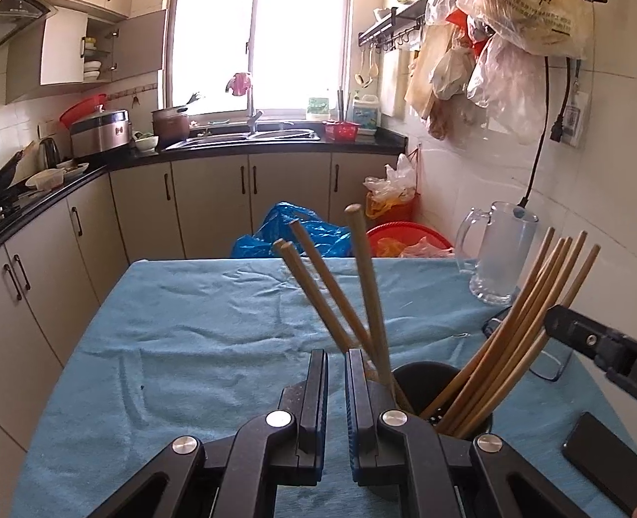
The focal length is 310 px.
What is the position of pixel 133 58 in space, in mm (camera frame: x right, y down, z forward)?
(-1161, -1261, 1335)

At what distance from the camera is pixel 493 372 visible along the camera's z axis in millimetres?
166

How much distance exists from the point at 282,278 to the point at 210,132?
60.60 inches

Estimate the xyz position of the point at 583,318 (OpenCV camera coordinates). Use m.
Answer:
(0.137, 0.028, 0.112)

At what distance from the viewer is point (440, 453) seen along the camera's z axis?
5.9 cm

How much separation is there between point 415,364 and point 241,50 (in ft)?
6.516

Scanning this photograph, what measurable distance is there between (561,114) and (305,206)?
1134 mm

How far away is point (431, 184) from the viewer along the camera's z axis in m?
1.086

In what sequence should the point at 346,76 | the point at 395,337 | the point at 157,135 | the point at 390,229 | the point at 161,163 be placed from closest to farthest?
the point at 395,337, the point at 390,229, the point at 161,163, the point at 157,135, the point at 346,76

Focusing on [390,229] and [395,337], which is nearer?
[395,337]

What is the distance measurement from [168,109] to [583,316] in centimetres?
182.7

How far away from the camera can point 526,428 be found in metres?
0.233

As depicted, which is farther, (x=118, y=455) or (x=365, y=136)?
(x=365, y=136)

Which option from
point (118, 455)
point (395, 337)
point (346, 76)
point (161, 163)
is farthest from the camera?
point (346, 76)

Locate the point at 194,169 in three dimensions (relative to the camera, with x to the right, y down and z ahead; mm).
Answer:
(-567, -409, 1271)

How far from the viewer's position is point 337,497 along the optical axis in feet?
0.630

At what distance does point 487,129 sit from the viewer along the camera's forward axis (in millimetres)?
702

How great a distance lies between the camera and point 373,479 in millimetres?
62

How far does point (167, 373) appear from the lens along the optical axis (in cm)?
29.4

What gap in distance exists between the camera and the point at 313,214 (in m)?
0.892

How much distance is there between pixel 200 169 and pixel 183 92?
80.4 centimetres

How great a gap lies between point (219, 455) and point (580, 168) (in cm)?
67.0

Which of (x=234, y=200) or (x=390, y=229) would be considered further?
(x=234, y=200)
